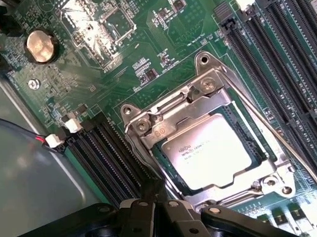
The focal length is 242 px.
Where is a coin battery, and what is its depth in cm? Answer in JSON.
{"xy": [39, 46], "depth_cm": 15.4}
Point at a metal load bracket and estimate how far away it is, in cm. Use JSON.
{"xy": [144, 126], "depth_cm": 15.3}
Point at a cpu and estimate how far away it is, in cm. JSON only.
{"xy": [208, 151], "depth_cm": 14.4}
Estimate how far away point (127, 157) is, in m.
0.166
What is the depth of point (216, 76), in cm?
13.3
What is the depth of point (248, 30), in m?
0.122
